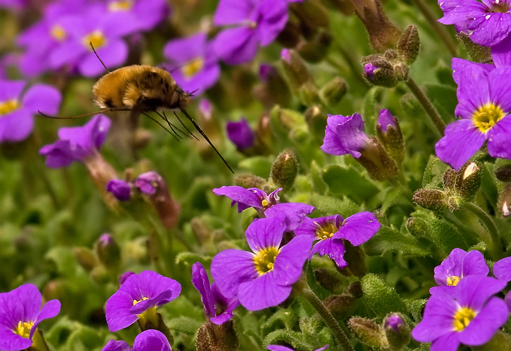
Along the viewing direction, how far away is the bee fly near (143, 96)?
0.117 m.
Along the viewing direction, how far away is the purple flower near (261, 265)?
0.102 m.
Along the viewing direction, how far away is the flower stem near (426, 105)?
0.115 m.
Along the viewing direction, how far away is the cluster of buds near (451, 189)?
0.105 m.
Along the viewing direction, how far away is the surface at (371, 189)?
0.121 m.
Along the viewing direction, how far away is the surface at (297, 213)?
0.104 m.
